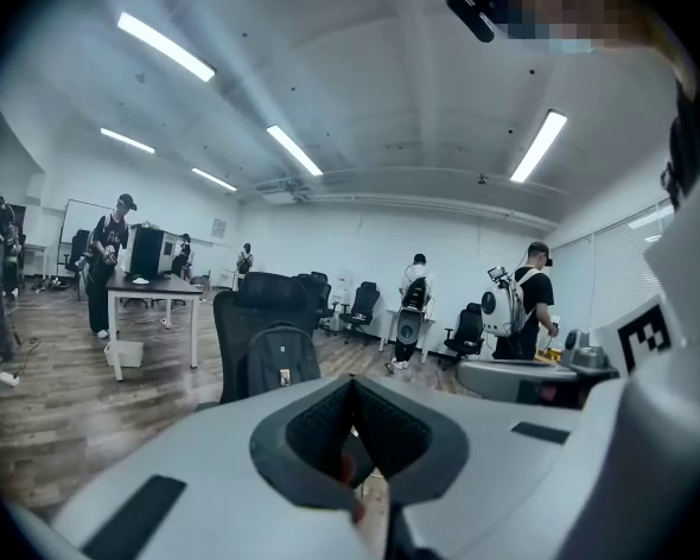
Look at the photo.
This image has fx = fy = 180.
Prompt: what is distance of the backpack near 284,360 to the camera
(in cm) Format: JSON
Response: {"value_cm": 74}

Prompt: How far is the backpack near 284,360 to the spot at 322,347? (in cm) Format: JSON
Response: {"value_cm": 221}

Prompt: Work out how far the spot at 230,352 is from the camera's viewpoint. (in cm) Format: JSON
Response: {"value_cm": 66}

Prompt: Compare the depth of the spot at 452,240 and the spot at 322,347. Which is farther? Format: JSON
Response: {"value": "spot at 452,240"}

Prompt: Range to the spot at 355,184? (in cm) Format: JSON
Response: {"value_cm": 390}

